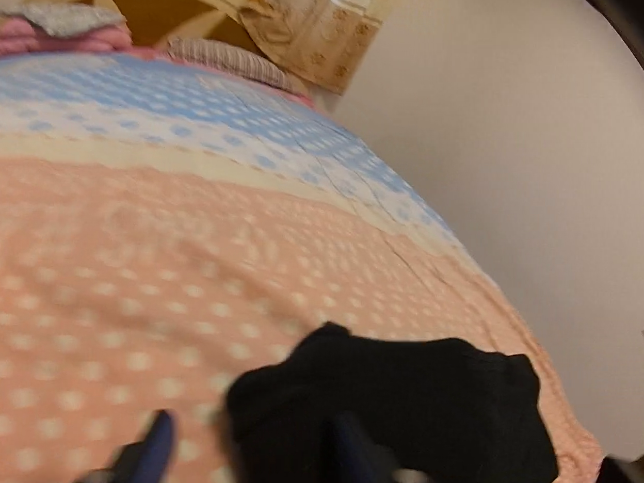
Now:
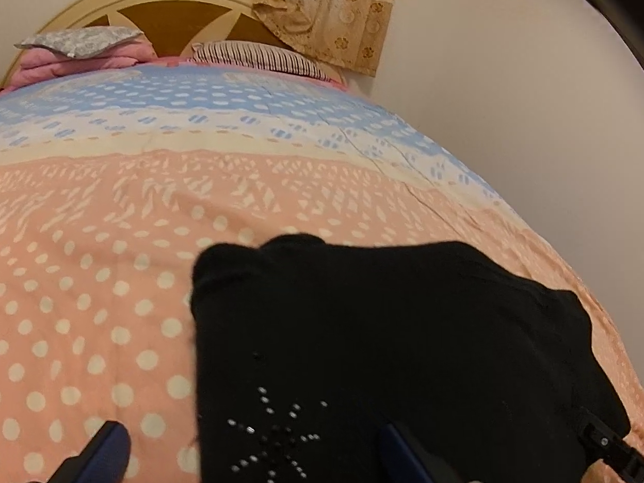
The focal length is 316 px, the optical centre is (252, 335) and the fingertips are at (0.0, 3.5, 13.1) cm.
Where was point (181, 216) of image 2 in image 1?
[190, 271]
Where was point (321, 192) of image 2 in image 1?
[315, 245]
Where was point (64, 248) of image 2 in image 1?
[56, 295]
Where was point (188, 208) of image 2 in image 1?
[196, 260]
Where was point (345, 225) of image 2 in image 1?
[344, 291]
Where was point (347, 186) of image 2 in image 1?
[335, 236]
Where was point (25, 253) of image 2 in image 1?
[4, 292]
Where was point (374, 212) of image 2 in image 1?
[363, 272]
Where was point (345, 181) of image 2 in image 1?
[332, 229]
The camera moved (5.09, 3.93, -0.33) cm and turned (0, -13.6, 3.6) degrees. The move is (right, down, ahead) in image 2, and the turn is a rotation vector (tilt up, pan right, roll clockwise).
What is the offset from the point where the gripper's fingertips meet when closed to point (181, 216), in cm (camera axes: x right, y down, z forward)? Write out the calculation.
Same point in image 1: (190, 271)
Lens distortion: small
Without the rotation = (190, 271) rotated by (0, 13.6, -3.6) degrees = (262, 274)
Disparity in x = 262 - 181 = 81 px
Pixels from centre = 262 - 252 = 10 px
Depth = (focal length × move right - pixels from centre × move ahead) / disparity = (316 × 5.09 - 10 × (-0.33)) / 81 = (1608.44 - (-3.3)) / 81 = 1611.74 / 81 = 19.9 cm
Right of the camera ≈ -4.8 cm
Down from the camera ≈ -8.0 cm
Offset = (right, down, depth) - fingertips = (-4.8, -8.0, 19.9) - (0.0, 3.5, 13.1) = (-4.8, -11.5, 6.8) cm
Between the fingers? no
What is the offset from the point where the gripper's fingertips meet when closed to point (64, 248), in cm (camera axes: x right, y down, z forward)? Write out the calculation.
Same point in image 1: (56, 295)
Lens distortion: too large to triangulate
Depth ≈ 17.3 cm
Right of the camera ≈ -12.2 cm
Down from the camera ≈ -5.7 cm
Offset = (right, down, depth) - fingertips = (-12.2, -5.7, 17.3) - (0.0, 3.5, 13.1) = (-12.2, -9.2, 4.2) cm
Between the fingers? no
